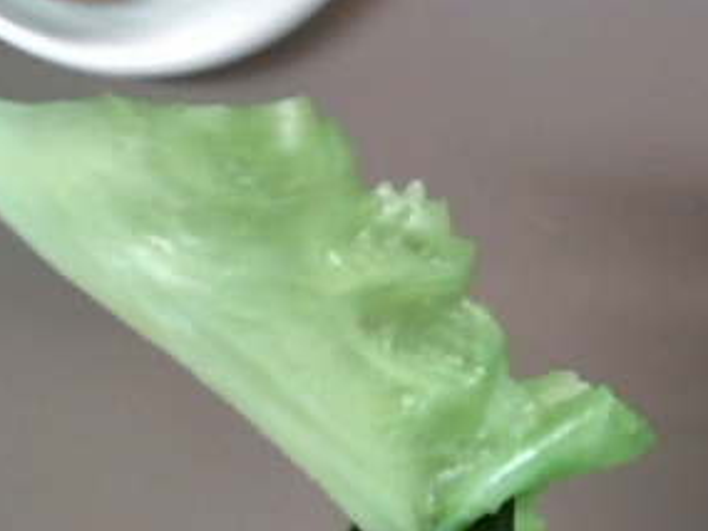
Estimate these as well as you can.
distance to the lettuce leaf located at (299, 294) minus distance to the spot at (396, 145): -8.0 in
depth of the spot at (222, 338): 4.8 in
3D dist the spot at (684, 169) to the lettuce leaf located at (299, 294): 8.2 in
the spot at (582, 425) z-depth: 5.3 in
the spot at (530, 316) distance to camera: 13.0 in
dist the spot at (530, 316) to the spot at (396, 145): 2.9 in
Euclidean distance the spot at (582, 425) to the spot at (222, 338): 2.0 in
